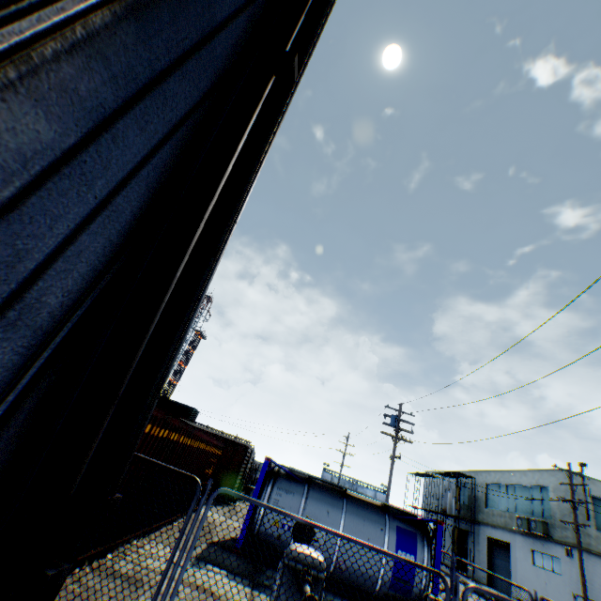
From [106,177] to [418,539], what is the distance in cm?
1395

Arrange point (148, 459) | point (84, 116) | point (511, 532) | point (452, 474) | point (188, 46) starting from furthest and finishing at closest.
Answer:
point (452, 474) > point (511, 532) > point (148, 459) > point (188, 46) > point (84, 116)

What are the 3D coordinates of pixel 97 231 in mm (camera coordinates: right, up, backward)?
(-1327, 450, -1961)

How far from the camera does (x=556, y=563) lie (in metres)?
23.0

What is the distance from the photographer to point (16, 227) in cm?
148

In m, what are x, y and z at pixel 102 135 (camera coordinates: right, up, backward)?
(-1.18, 0.98, -1.79)

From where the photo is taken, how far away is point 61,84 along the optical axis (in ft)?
4.87

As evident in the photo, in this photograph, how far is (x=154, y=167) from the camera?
2.29m

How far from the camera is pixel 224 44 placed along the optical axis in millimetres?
2686

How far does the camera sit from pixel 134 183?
2150 millimetres

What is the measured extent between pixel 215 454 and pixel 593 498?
2970 cm

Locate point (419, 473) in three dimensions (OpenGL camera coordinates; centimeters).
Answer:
(1736, -2531, -4391)

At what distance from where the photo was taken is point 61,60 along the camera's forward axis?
1.45 m

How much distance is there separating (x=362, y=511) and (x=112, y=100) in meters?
13.4

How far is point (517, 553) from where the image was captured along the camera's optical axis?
86.6 feet

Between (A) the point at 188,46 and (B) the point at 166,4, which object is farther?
(A) the point at 188,46

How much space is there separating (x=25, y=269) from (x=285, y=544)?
1242 cm

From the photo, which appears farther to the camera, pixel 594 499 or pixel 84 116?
pixel 594 499

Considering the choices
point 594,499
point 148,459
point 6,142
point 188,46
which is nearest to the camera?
point 6,142

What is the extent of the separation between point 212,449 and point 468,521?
118 feet

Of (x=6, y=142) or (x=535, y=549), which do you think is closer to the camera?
(x=6, y=142)

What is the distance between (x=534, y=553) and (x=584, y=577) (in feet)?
14.3

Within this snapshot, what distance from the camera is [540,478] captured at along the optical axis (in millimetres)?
26328
